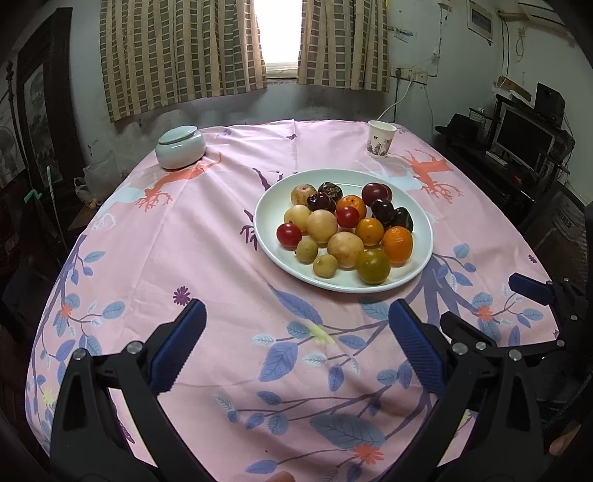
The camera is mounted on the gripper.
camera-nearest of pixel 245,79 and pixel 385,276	Pixel 385,276.
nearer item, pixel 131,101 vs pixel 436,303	Pixel 436,303.
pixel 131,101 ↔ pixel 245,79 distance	63.5 centimeters.
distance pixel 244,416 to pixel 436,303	25.0 centimeters.
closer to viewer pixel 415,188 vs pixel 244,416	Pixel 244,416.
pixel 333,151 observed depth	53.9 centimeters.
